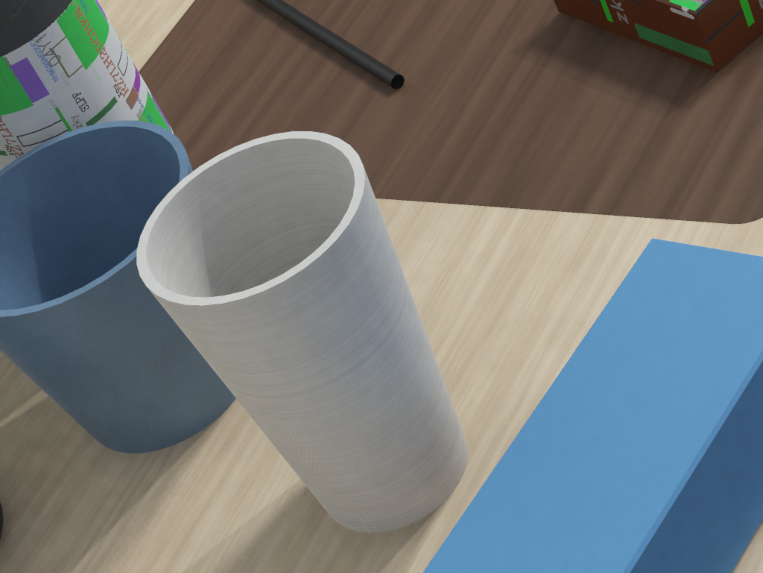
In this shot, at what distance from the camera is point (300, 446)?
60.3cm

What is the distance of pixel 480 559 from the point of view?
54.8cm

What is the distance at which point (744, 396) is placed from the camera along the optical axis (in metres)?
0.56

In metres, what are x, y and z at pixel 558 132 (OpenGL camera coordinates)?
(0.063, 0.054, -0.739)

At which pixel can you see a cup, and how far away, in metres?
[114, 318], 0.648 metres

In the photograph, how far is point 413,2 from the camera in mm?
836

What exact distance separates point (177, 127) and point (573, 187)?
0.19 meters

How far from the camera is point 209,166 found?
604mm

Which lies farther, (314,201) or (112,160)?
(112,160)

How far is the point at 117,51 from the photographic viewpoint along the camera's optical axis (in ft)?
2.37

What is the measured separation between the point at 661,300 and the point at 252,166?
0.408 feet

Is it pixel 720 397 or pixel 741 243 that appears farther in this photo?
pixel 741 243

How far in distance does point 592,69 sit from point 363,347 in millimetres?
218

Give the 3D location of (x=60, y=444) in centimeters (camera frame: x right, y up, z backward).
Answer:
(-11.1, -5.4, -72.0)

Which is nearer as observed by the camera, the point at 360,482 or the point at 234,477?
the point at 360,482

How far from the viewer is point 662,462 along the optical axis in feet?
1.80

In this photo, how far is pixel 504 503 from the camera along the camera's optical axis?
560 mm

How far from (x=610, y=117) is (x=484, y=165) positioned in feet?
0.16
